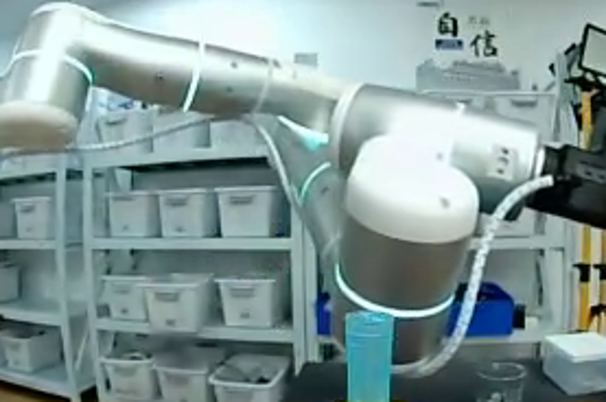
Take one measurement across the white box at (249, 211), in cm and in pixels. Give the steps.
Real span ≈ 29.2 cm
Edge pixels: (219, 211), (281, 211)
Span in pixels = 281 − 219 = 62 px
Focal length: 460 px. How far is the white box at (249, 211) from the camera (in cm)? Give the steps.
Depth = focal length × real span ÷ span in pixels = 460 × 29.2 ÷ 62 = 216.6 cm
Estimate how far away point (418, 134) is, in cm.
39.0
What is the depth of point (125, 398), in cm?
206.6
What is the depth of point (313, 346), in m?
2.028
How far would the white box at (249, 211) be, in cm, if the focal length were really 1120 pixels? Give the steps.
Depth = focal length × real span ÷ span in pixels = 1120 × 29.2 ÷ 62 = 527.5 cm
